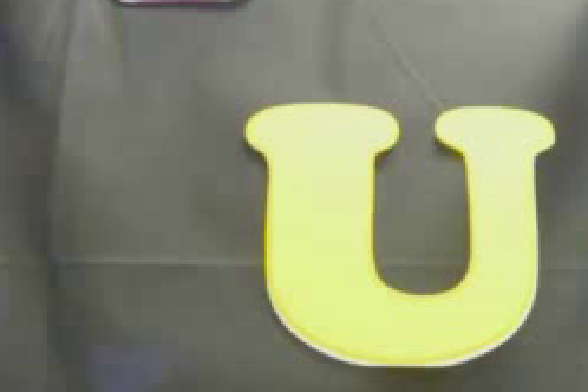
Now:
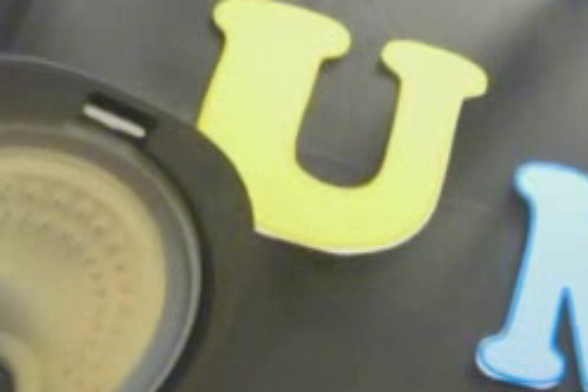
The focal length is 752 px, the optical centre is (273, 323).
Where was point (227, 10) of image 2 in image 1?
[259, 127]
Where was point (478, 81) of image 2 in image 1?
[543, 132]
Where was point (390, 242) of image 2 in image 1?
[501, 337]
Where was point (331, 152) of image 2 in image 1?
[413, 257]
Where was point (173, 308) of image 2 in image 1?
out of view
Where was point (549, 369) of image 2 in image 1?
out of view
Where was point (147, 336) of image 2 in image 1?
out of view
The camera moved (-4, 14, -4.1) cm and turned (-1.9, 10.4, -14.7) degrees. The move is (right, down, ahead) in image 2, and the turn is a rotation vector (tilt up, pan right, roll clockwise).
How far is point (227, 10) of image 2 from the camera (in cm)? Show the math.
Same point in image 1: (259, 127)
Lens distortion: too large to triangulate
Depth ≈ 90.3 cm
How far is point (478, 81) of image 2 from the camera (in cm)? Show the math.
Same point in image 1: (543, 132)
Lens distortion: too large to triangulate
Depth ≈ 95.1 cm
